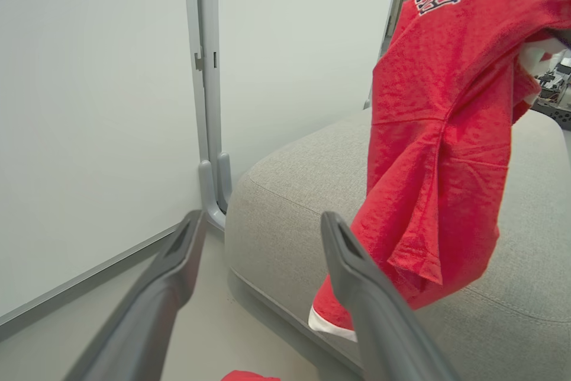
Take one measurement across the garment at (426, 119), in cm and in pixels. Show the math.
Physical size: about 10.4 cm
Edge pixels: (372, 95), (509, 156)
Size in pixels = sqrt((509 - 372)^2 + (156 - 95)^2) = 150 px
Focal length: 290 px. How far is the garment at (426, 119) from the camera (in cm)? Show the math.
Distance from the camera = focal length * physical size / size in pixels = 290 * 10.4 / 150 = 20.1 cm
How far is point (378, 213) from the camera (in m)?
0.22
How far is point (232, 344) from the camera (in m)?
0.60
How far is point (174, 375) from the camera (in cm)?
54.5
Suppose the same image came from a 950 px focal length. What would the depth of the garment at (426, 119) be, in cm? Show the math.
Distance from the camera = focal length * physical size / size in pixels = 950 * 10.4 / 150 = 65.9 cm
